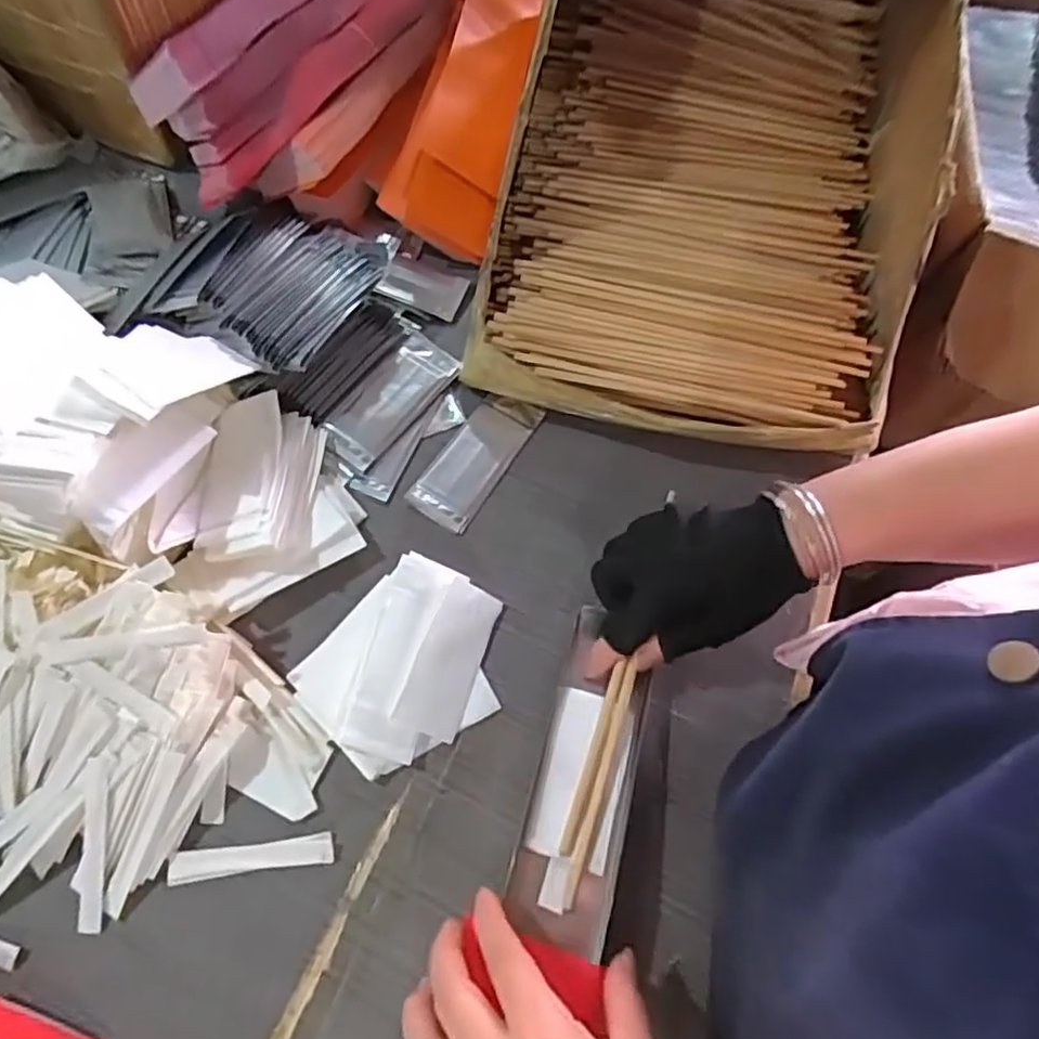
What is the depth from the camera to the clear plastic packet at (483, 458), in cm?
51.1
